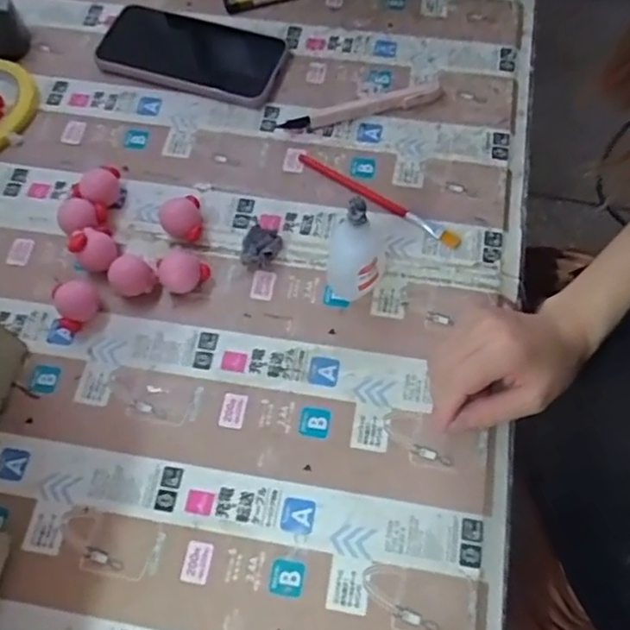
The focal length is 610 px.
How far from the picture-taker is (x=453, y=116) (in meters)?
0.512

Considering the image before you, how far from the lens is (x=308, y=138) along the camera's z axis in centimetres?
50.6

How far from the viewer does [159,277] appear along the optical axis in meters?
0.443

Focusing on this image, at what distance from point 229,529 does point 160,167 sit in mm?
290

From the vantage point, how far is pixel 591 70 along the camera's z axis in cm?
166.3

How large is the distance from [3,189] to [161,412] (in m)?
0.239

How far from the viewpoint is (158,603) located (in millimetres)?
360

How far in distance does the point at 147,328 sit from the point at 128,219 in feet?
0.321

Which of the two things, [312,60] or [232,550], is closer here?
[232,550]

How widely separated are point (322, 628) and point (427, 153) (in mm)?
354

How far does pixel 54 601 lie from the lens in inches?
14.36

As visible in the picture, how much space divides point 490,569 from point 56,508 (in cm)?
27.1

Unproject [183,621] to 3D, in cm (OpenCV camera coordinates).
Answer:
(-7.7, 17.9, 35.6)

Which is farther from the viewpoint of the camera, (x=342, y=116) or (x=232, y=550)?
(x=342, y=116)

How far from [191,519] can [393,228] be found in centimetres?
25.1

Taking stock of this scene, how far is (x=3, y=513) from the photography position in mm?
389

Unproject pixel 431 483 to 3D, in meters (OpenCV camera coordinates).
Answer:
(0.073, 0.106, 0.383)

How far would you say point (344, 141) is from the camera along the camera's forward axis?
1.651ft

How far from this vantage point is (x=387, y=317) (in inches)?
17.16

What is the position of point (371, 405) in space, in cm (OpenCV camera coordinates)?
(3.8, 6.0, 40.7)

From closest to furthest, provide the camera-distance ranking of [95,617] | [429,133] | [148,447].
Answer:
[95,617]
[148,447]
[429,133]

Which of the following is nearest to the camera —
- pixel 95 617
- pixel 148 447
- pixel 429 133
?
pixel 95 617
